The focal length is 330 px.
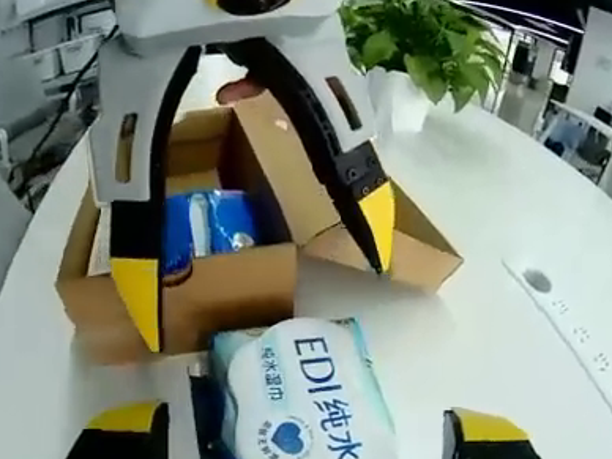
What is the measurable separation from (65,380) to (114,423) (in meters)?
0.182

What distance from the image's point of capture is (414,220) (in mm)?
325

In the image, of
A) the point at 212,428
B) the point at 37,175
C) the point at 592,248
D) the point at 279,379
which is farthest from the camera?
the point at 37,175

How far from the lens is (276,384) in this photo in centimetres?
14.8

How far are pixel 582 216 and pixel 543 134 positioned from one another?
3.641 metres

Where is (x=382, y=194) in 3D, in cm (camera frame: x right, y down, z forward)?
(3.6, -1.7, 15.3)

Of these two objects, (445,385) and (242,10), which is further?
(445,385)

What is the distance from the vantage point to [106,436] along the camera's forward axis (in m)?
0.067

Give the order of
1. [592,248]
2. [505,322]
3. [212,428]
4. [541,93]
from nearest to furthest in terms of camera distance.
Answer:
[212,428]
[505,322]
[592,248]
[541,93]

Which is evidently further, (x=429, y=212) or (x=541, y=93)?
(x=541, y=93)

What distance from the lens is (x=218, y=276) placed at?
0.189 metres

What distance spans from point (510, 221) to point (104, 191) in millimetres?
483

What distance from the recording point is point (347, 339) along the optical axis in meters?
0.181

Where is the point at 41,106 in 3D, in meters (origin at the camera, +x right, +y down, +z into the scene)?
(-1.725, -0.855, 1.570)

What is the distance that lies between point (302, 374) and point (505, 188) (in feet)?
1.700

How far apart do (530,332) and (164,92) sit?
348mm

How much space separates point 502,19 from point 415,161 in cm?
659.6

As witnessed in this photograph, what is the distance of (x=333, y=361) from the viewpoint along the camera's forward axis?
16.5cm

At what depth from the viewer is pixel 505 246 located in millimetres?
370

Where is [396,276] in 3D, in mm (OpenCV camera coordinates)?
(70, 36, 247)

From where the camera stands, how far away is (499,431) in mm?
73

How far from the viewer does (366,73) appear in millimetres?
634

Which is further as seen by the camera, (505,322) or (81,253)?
(505,322)
